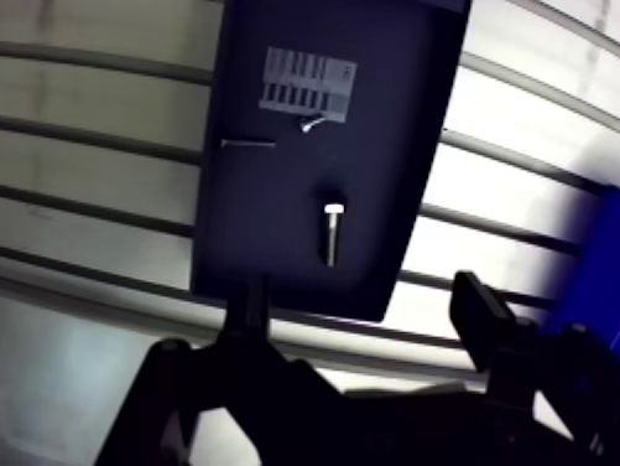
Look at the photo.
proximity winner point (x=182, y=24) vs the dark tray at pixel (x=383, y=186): Point (x=182, y=24).
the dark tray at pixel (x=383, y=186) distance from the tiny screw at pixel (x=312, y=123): 60 mm.
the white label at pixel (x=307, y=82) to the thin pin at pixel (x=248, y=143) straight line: 49 mm.
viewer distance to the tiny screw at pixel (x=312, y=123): 264 mm.
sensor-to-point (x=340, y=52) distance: 253 mm.
